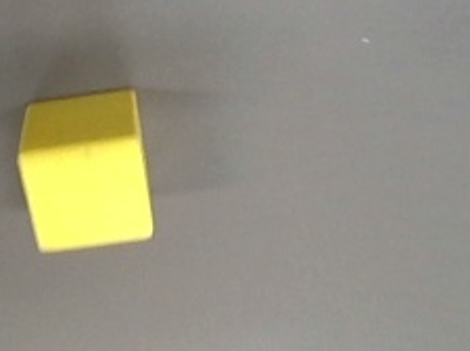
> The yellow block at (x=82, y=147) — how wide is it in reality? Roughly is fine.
5 centimeters.
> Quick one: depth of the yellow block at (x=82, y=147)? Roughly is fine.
32 centimeters.
